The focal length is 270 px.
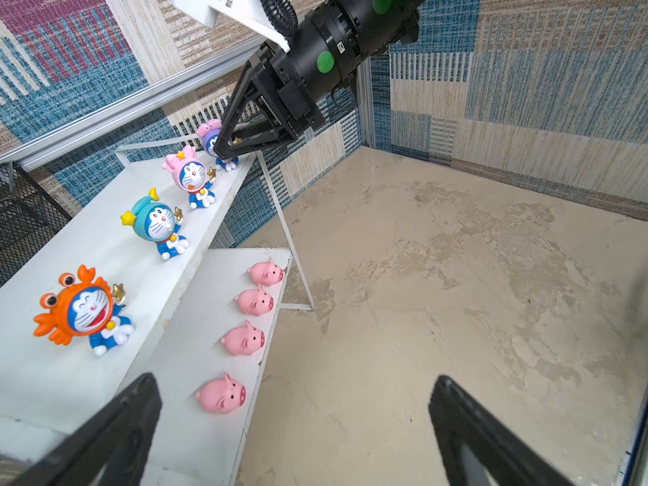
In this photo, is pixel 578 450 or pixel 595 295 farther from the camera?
pixel 595 295

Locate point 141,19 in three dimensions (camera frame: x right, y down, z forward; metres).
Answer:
(-0.305, -0.349, 0.415)

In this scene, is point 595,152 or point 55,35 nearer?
point 55,35

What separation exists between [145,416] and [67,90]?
21.12 inches

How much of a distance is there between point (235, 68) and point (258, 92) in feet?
1.235

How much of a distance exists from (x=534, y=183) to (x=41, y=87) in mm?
991

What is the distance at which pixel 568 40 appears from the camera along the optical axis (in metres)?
0.518

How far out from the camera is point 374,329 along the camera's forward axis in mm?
504

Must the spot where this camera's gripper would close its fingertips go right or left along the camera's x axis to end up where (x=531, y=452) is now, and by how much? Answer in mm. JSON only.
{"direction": "right", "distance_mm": 56}

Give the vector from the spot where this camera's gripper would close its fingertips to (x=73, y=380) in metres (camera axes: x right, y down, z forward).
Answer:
(-0.141, 0.029, 0.057)

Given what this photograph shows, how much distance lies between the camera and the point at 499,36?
1.883 feet

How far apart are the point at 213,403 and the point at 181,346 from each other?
110 mm

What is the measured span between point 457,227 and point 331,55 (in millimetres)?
503

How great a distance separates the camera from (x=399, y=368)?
454mm

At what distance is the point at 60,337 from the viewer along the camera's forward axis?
13.8 centimetres

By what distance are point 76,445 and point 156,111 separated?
1.893ft

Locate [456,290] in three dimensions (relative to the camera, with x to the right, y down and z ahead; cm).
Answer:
(24.0, 8.0, 52.8)

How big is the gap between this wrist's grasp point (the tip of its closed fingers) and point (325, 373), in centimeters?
40.3

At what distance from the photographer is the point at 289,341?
515mm

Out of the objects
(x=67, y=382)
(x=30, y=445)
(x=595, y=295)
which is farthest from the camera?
(x=595, y=295)

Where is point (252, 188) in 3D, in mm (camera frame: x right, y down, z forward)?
(-196, -140, 717)

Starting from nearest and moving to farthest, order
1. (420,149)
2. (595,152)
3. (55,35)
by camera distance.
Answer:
(55,35), (595,152), (420,149)

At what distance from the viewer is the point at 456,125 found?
0.744 metres

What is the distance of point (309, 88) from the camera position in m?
0.231

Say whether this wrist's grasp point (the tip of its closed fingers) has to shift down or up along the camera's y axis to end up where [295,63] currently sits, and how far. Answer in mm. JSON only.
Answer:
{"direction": "up", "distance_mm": 186}

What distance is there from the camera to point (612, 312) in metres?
0.463
